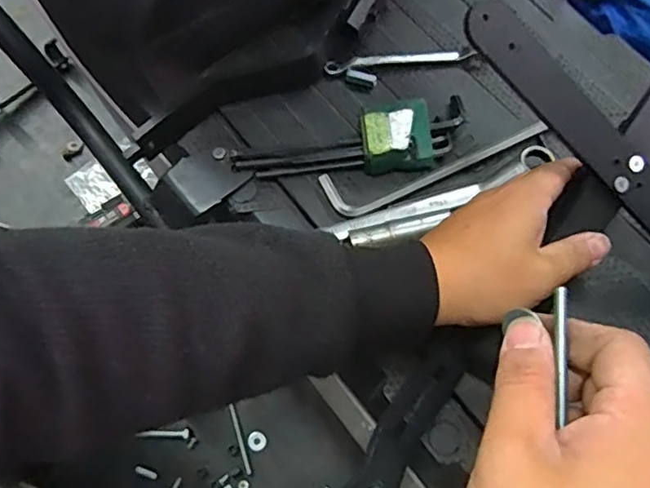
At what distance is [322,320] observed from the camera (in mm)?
323

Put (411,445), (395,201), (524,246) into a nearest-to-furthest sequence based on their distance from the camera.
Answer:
(524,246)
(411,445)
(395,201)

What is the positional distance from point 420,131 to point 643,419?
0.30 meters

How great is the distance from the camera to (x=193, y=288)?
0.989 feet

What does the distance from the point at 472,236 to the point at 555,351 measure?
0.356 feet

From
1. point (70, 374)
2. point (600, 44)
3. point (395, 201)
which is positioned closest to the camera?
point (70, 374)

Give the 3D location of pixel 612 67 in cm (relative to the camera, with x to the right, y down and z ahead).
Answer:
(24.6, -15.1, 52.2)

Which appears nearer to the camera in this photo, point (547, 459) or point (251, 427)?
point (547, 459)

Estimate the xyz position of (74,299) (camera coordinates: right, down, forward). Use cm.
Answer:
(-11.3, 2.5, 27.3)

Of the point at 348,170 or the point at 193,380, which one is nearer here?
the point at 193,380

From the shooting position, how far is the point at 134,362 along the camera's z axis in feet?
0.94

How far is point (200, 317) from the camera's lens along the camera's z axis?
0.30 metres

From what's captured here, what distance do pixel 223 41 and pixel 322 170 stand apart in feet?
0.49

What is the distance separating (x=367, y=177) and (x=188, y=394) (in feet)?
0.78

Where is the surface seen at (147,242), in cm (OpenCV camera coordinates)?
(-9.0, -0.1, 30.5)

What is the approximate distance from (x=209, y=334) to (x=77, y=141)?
68.6 cm

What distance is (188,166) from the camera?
493 mm

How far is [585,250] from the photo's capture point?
378 mm

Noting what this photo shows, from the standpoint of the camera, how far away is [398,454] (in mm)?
417

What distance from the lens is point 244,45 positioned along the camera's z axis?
53.8cm

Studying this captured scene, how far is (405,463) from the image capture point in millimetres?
414

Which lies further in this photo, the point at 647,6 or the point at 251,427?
the point at 251,427

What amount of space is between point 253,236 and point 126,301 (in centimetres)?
8.0
